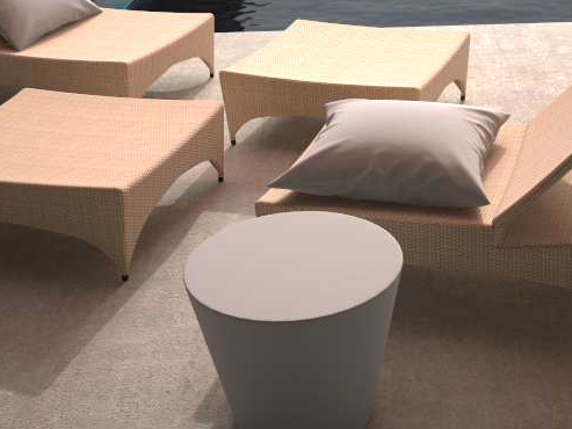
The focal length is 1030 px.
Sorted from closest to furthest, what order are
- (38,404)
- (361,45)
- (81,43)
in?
(38,404) → (361,45) → (81,43)

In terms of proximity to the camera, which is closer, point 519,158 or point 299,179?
point 299,179

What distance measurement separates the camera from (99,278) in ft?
10.2

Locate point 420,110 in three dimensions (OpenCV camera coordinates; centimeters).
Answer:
(38, -29, 287)

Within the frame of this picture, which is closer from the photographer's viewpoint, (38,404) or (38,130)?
(38,404)

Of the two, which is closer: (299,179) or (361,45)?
(299,179)

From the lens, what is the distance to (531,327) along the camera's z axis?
268 cm

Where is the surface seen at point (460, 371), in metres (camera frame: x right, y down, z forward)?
(0.42, 0.38, 2.54)

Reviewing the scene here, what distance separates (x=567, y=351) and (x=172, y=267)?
3.88 feet

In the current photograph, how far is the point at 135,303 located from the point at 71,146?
62 centimetres

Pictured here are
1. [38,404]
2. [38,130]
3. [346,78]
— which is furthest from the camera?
[346,78]

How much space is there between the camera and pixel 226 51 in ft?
16.3

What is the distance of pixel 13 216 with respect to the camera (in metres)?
3.09

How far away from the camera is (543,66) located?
446 cm

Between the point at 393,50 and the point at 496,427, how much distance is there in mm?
1940

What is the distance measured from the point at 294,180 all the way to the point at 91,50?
1746mm

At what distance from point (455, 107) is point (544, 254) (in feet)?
1.88

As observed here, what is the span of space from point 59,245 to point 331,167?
1.01 metres

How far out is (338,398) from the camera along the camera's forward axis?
88.2 inches

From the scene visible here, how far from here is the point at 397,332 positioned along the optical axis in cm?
272

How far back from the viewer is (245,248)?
7.72 ft

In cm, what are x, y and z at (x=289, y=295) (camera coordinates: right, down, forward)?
(1, 16, 216)

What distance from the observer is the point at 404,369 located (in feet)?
8.44
